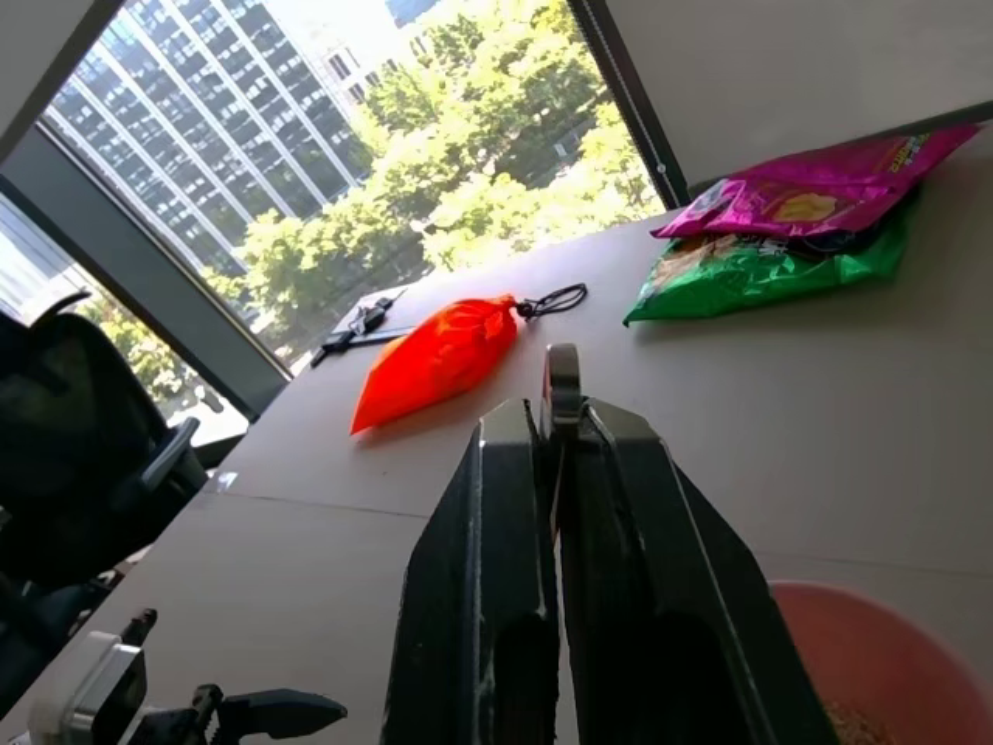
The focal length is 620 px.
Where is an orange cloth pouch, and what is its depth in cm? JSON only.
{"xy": [460, 345], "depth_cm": 58.3}
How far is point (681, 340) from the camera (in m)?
0.50
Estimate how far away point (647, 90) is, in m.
0.72
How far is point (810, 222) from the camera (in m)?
0.44
